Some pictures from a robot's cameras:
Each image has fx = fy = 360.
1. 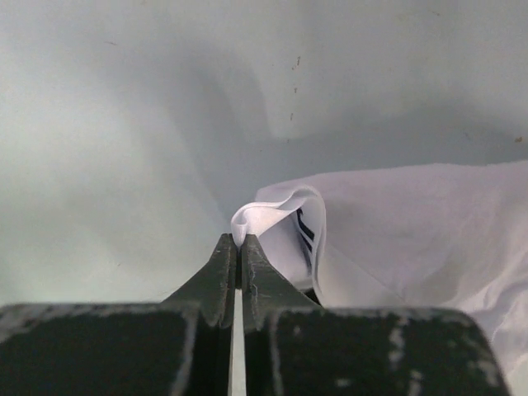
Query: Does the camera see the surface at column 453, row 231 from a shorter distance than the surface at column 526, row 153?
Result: Yes
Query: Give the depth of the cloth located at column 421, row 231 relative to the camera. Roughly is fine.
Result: Along the camera's viewing axis, the cloth located at column 421, row 231 is 0.23 m out.
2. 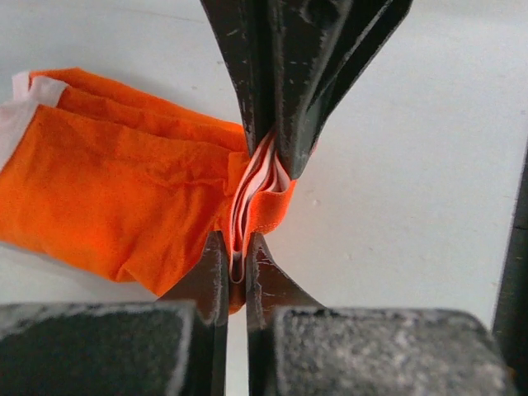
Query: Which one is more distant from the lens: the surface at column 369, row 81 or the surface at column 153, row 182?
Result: From the camera's viewpoint, the farther of the surface at column 369, row 81 and the surface at column 153, row 182 is the surface at column 369, row 81.
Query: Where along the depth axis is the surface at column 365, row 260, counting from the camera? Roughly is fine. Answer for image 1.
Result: From the look of it, the surface at column 365, row 260 is 0.22 m from the camera.
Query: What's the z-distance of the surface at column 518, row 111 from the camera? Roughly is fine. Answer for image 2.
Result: Seen from the camera, the surface at column 518, row 111 lies at a depth of 0.21 m.
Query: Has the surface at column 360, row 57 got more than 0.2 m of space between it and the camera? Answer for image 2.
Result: No
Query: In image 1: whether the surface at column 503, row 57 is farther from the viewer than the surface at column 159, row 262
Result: Yes
